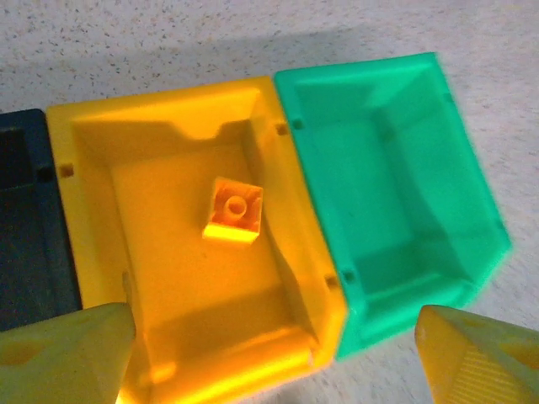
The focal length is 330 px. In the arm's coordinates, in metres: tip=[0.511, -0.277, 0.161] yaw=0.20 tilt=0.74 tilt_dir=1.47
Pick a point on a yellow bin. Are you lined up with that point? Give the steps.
Yellow bin: at (194, 227)
Where the gripper would land if lowered vertically: (222, 294)
Error right in the picture: about -0.022 m
Error up in the picture: about 0.046 m
Picture right, in the arm's axes = (cos(yaw), sin(yaw)) = (cos(0.20), sin(0.20)) = (0.980, 0.199)
Picture up, in the arm's axes = (-sin(yaw), cos(yaw)) = (-0.199, 0.980)
Move = error right * picture right + error up * picture up = -0.022 * (0.980, 0.199) + 0.046 * (-0.199, 0.980) = (-0.031, 0.041) m
Goal = tip + move = (0.511, -0.277) + (-0.031, 0.041) = (0.480, -0.236) m
Length of the move = sqrt((-0.031)^2 + 0.041^2) = 0.051 m
Lined up (within 0.02 m)? 0.051 >= 0.02, so no
